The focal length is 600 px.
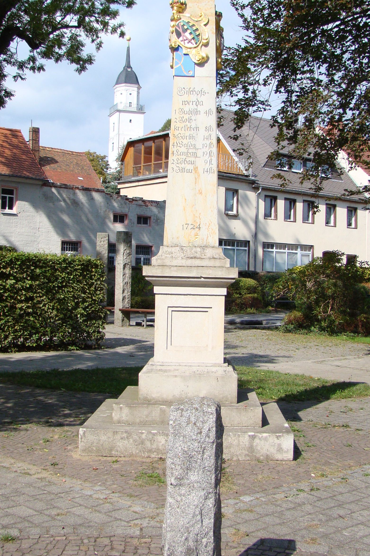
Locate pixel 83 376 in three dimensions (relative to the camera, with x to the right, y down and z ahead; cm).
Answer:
(-165, 159, 982)

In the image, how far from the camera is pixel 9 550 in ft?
12.1

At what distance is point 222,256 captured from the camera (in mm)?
5993

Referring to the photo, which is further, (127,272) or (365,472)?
(127,272)

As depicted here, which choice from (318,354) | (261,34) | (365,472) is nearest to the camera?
(365,472)

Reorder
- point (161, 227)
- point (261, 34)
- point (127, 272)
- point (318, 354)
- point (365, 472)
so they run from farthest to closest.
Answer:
point (161, 227) → point (127, 272) → point (318, 354) → point (261, 34) → point (365, 472)

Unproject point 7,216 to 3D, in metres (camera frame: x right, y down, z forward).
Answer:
(-8.15, -2.81, 27.39)

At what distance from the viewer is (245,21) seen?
41.3 ft

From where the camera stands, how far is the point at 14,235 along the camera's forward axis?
90.4 ft

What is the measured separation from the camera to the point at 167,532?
2.86m

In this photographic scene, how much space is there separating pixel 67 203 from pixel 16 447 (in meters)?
24.2

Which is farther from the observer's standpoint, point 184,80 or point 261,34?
point 261,34

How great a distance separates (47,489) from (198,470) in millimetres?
2329

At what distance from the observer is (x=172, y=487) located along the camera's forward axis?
9.38ft

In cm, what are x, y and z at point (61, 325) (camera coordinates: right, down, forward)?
(-278, 105, 1351)

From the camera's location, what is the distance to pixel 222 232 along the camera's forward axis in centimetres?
3473

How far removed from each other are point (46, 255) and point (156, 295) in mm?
8026

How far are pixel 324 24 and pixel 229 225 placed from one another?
78.2 ft

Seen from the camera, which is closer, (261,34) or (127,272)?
(261,34)

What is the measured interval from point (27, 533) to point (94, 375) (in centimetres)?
603

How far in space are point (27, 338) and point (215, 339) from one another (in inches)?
315

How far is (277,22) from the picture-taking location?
40.9 ft

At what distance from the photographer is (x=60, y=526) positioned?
404 cm
